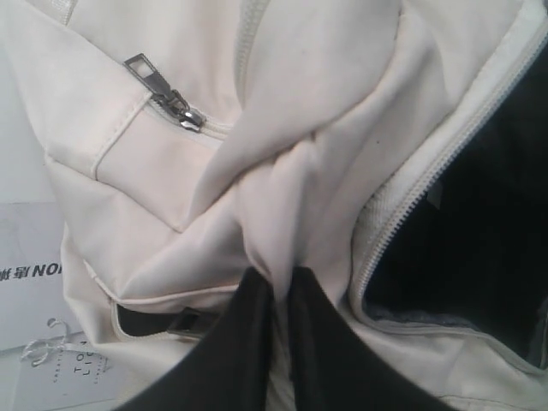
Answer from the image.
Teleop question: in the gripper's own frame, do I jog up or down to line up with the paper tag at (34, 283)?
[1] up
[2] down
2
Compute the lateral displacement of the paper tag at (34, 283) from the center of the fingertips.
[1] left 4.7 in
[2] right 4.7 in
1
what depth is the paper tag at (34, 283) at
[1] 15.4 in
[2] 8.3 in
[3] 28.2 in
2
